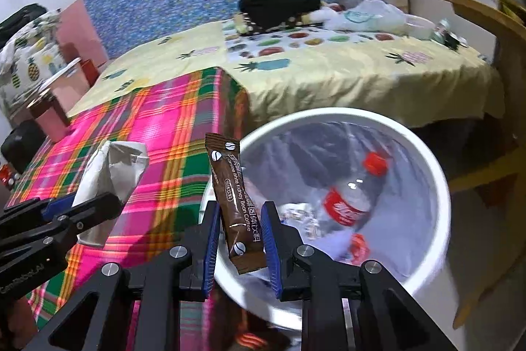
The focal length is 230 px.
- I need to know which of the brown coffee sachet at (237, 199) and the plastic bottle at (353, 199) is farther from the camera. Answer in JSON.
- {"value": "plastic bottle"}
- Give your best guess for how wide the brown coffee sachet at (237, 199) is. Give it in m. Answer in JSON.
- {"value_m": 0.017}
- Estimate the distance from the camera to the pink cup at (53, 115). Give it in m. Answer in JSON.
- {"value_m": 0.434}
